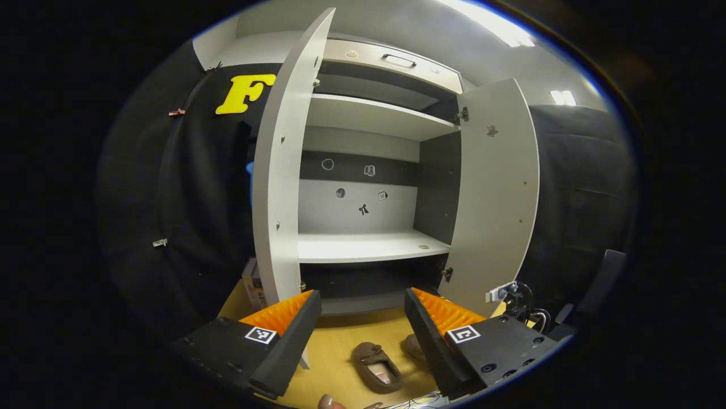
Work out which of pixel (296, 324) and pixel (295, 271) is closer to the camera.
pixel (296, 324)
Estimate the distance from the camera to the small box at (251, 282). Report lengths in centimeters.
39.0
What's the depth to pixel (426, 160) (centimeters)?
70.1
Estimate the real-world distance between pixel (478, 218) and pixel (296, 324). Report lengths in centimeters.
50.4
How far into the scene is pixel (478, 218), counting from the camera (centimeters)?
43.1
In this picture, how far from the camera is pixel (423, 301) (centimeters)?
11.3
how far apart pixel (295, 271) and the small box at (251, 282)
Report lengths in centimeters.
20.7
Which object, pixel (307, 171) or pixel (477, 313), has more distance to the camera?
pixel (307, 171)
